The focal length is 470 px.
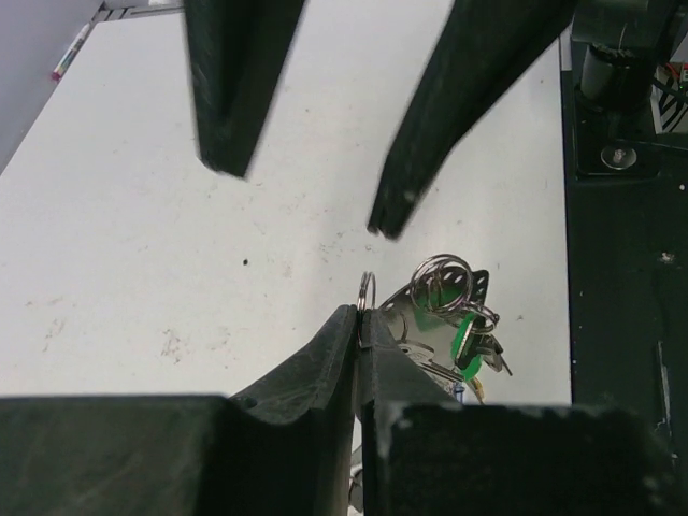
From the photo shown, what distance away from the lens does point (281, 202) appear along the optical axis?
1.633 ft

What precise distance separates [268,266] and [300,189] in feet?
0.303

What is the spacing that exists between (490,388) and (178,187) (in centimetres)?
40.5

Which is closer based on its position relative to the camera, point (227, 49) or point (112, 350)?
point (227, 49)

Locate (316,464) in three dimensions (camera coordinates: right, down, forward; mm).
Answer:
(-4, 29, 66)

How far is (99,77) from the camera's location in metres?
0.706

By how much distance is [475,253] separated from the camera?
1.341ft

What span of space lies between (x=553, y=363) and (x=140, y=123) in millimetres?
572

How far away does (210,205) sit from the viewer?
0.522m

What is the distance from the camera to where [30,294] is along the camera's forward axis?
0.529 metres

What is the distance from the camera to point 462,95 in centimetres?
8.3

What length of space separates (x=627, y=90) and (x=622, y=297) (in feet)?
0.631

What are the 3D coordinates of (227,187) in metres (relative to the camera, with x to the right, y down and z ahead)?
(-0.129, -0.078, 0.529)

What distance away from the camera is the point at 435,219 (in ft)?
1.432

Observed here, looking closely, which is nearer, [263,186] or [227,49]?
[227,49]

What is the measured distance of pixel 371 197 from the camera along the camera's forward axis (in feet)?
1.541

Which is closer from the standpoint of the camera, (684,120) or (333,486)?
(333,486)
